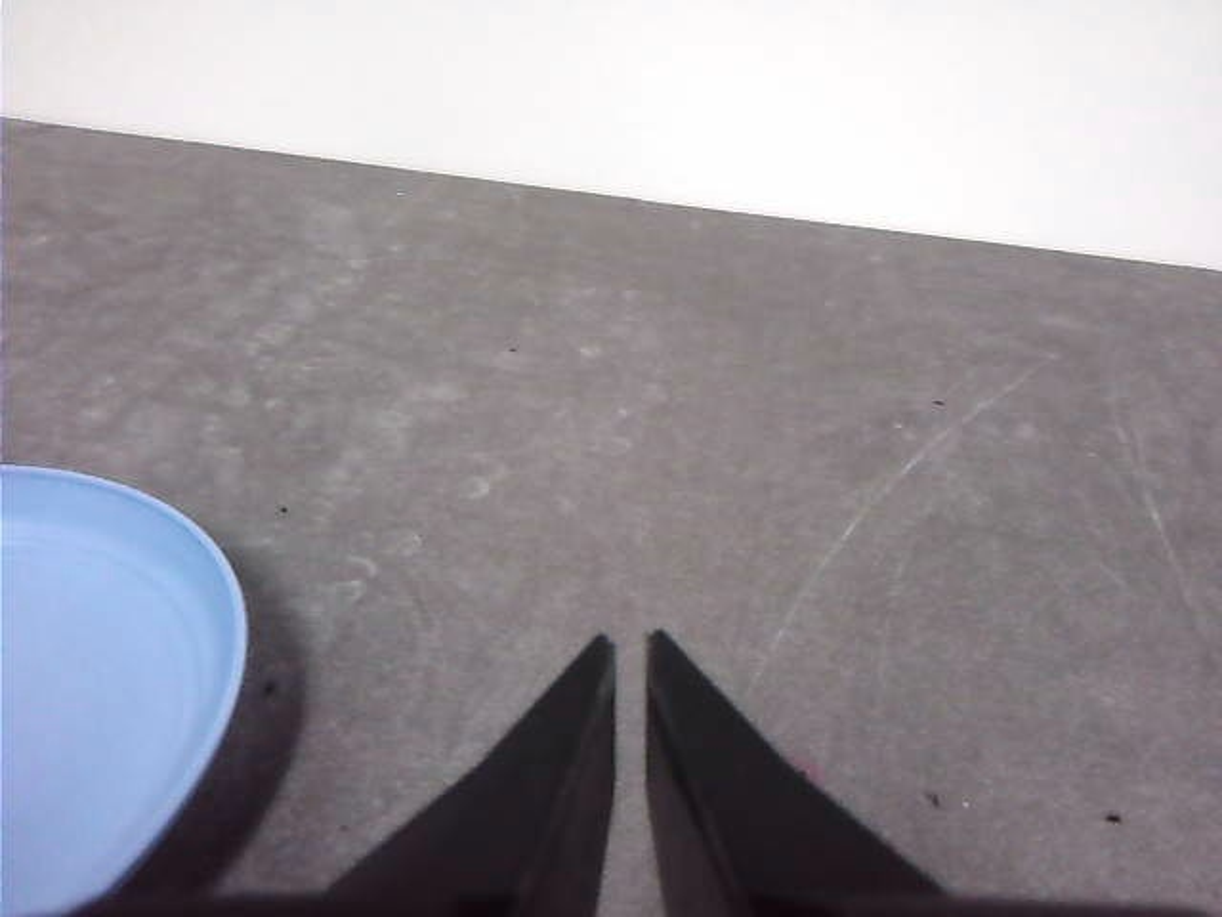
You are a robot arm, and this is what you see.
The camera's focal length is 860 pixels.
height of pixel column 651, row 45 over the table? 11.2 centimetres.
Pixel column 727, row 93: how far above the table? 8.7 centimetres.
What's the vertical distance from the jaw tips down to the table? 11.9 centimetres.
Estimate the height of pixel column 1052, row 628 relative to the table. 0.0 centimetres.
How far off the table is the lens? 21.1 centimetres.
